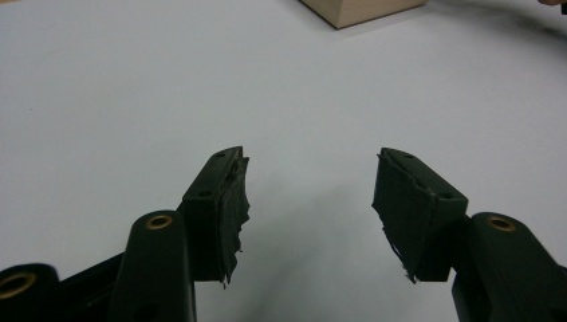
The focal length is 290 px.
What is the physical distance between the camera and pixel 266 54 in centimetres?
23.8

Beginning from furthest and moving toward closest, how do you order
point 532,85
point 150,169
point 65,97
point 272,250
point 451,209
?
point 532,85, point 65,97, point 150,169, point 272,250, point 451,209

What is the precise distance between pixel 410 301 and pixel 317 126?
4.36 inches

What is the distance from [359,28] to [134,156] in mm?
222

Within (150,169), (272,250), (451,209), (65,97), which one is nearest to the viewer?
(451,209)

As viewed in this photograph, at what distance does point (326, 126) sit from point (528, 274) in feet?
0.48

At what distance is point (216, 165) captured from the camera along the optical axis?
9.0 centimetres

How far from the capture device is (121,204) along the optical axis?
152 mm

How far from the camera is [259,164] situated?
0.561 feet

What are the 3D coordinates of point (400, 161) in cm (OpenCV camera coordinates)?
(3.6, 0.0, 9.0)

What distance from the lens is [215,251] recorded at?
75mm

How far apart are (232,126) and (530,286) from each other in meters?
0.16

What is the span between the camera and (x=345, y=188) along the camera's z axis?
16.3 centimetres

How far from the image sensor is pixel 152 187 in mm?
159

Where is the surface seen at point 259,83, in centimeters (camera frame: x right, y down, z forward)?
(-1.8, -5.7, 21.5)

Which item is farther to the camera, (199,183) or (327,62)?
(327,62)

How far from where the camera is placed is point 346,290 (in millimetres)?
130

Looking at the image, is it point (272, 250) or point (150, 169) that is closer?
point (272, 250)

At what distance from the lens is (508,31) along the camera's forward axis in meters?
0.28

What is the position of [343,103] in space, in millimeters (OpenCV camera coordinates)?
(43, -40, 206)

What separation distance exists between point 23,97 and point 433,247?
0.844ft

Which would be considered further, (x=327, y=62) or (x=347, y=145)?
(x=327, y=62)

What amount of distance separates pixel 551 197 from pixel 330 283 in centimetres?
14.0
